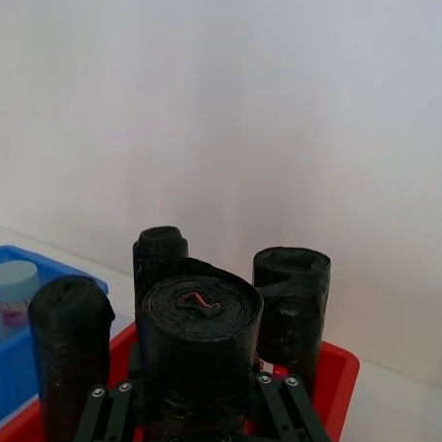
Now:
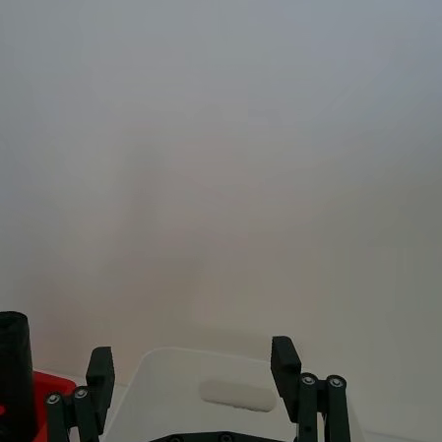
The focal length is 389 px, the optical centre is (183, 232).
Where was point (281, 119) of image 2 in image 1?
out of view
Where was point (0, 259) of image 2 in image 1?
[246, 195]
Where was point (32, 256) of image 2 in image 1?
[288, 192]
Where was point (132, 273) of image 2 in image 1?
[434, 219]
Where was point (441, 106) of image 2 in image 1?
out of view
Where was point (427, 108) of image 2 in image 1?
out of view
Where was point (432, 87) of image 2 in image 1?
out of view
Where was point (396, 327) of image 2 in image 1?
out of view
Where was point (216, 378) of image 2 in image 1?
out of view
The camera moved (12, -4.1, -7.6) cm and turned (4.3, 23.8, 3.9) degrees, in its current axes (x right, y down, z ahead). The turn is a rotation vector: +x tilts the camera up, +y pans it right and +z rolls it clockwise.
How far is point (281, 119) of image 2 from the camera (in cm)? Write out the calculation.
In image 1: out of view, so can't triangulate
Estimated depth ≈ 37.2 cm
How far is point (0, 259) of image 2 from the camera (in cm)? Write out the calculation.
In image 1: (246, 195)
Lens distortion: small
Corrected for the turn = (246, 195) rotated by (-4.3, -23.8, -3.9) degrees = (80, 226)
Shift in x = 80 - 0 = 80 px
Pixels from centre = 80 - 183 = -103 px
Depth = (focal length × move right - pixels from centre × move ahead) / shift = (389 × 12 - (-103) × (-7.6)) / 80 = (4668 - 782.8) / 80 = 3885.2 / 80 = 48.6 cm
